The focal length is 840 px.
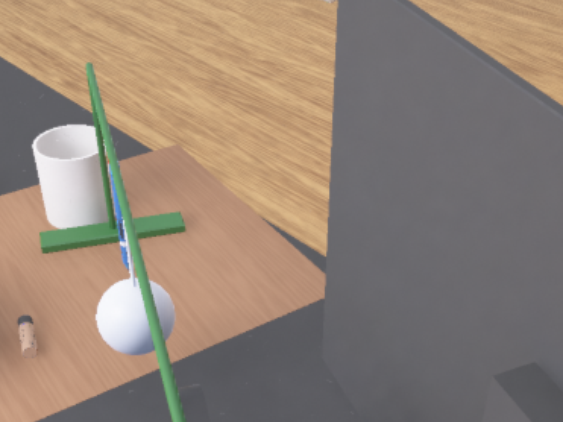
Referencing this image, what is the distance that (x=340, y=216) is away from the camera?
59.8cm

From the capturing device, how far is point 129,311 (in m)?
0.697

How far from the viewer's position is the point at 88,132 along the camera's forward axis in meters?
0.997

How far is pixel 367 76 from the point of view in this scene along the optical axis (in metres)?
0.513

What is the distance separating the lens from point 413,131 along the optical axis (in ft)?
1.554

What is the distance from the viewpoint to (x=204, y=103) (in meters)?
2.789

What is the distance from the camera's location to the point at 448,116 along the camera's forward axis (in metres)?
0.436
